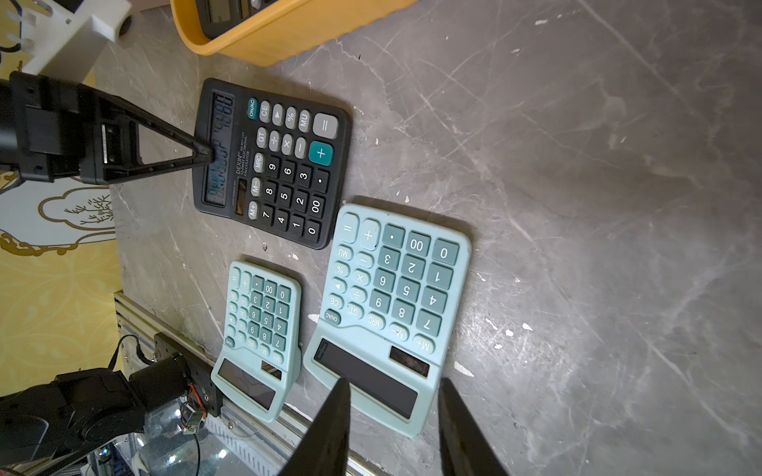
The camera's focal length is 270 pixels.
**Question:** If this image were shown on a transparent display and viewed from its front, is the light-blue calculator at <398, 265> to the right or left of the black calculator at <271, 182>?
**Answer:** Right

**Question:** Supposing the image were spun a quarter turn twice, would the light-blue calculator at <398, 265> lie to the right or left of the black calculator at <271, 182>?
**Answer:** Left

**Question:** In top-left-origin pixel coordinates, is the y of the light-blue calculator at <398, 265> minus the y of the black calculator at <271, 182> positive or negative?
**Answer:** Positive

